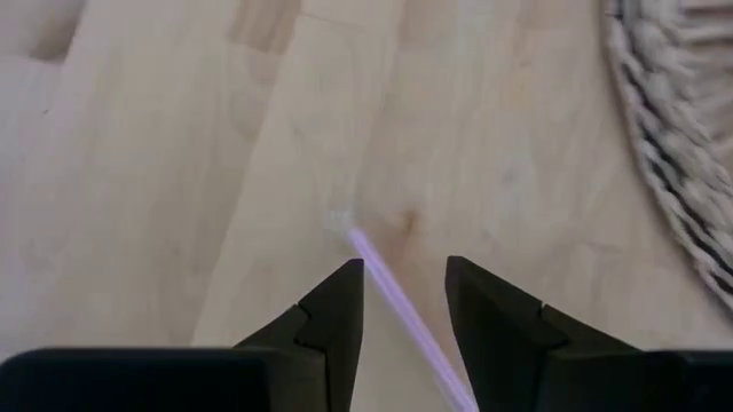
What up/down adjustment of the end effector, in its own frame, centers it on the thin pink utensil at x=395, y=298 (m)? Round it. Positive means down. 0.03
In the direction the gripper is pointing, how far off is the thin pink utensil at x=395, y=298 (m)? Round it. 0.04
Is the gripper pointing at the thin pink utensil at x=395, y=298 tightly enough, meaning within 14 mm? No.
